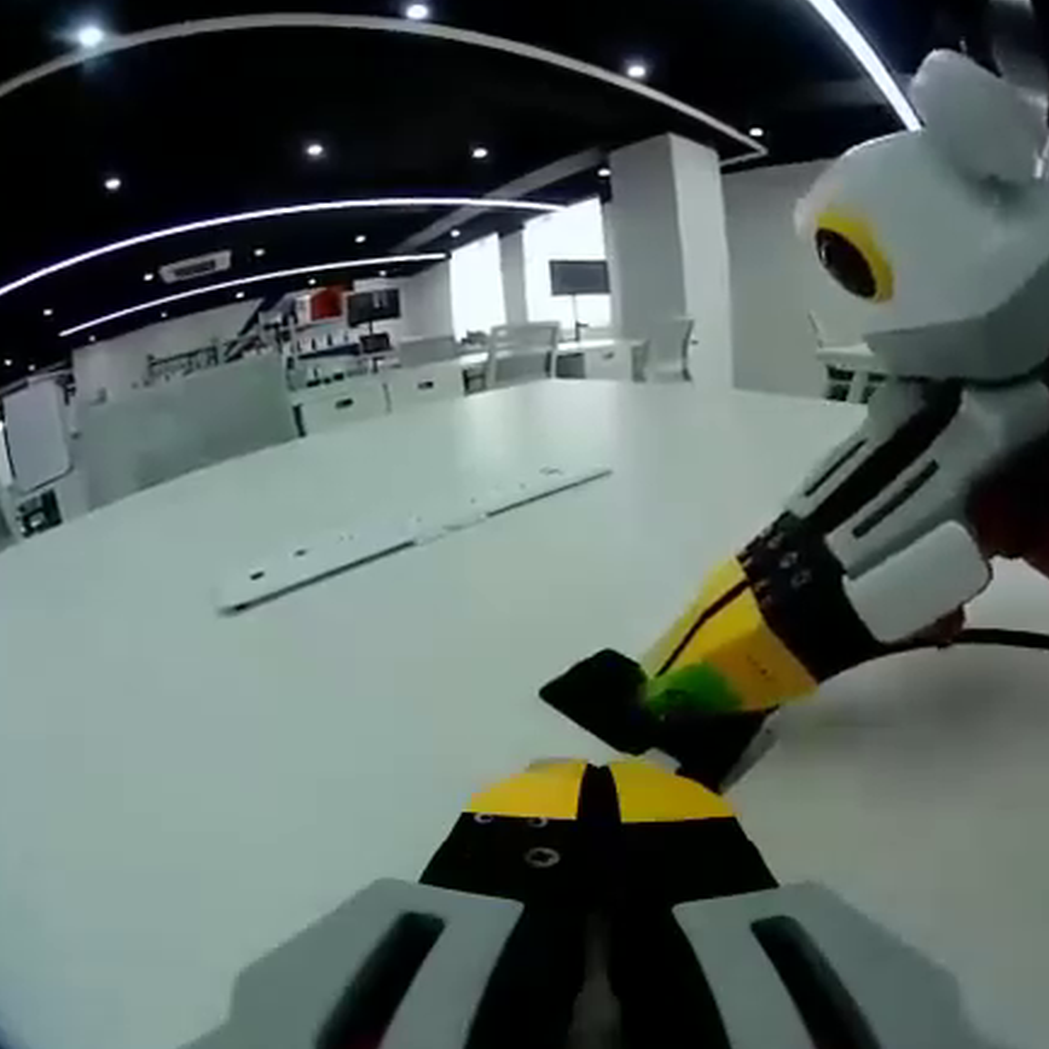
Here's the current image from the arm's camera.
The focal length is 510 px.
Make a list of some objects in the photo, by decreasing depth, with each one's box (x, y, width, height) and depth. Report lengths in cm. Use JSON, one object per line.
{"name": "black monitor", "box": [346, 288, 55, 38], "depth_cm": 464.2}
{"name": "black monitor", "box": [549, 261, 60, 36], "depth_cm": 418.8}
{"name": "white office chair", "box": [643, 317, 51, 65], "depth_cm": 338.8}
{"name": "white office chair", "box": [483, 321, 75, 68], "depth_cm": 259.3}
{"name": "white office chair", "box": [800, 309, 87, 95], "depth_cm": 202.2}
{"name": "white drawer cabinet", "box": [295, 377, 92, 58], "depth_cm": 194.3}
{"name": "white metal strip", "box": [215, 466, 397, 148], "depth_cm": 28.7}

